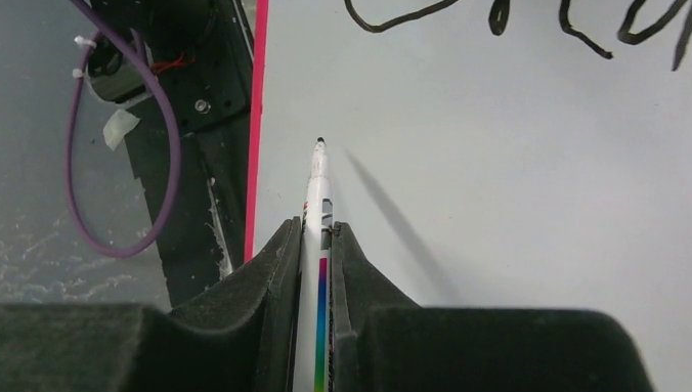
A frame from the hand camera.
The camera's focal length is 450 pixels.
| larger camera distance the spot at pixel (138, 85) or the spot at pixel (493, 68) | spot at pixel (138, 85) |
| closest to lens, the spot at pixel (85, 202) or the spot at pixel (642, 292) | spot at pixel (642, 292) |
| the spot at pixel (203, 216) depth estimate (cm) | 35 |
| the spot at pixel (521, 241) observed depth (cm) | 19 |
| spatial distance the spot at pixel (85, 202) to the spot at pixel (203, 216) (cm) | 11 |
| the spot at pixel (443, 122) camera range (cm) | 18 |
